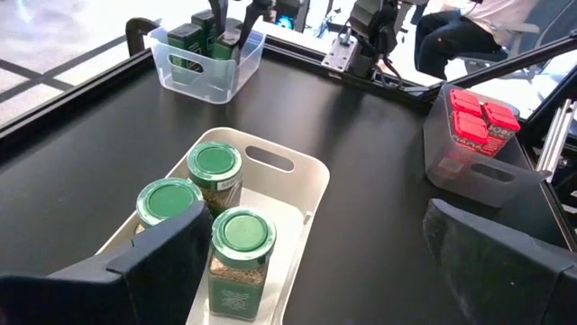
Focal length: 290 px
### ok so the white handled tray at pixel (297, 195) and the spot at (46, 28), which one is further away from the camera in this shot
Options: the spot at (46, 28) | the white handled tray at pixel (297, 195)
the spot at (46, 28)

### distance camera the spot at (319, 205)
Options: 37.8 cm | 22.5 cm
37.8 cm

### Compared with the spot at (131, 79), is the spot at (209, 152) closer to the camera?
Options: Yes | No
Yes

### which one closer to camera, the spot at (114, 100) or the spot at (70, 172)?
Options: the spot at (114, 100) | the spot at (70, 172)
the spot at (70, 172)

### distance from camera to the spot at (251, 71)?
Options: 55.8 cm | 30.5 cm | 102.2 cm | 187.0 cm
55.8 cm

